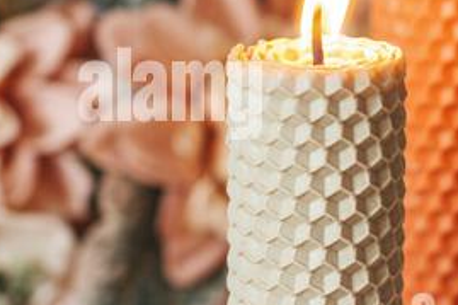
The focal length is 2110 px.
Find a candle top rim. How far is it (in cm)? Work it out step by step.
Position in the image: (303, 53)
Endpoints: (230, 53), (402, 53)
Span in pixels = 402 - 230 = 172 px
True span ≈ 3.3 cm
Depth = focal length × true span / span in pixels = 2110 × 3.3 / 172 = 40.5 cm
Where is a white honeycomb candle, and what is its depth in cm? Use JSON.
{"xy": [315, 196], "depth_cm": 39.3}
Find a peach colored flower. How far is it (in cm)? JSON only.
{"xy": [179, 140], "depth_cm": 56.4}
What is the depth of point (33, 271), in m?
0.568
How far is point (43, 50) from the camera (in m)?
0.572
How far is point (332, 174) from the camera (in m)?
0.393
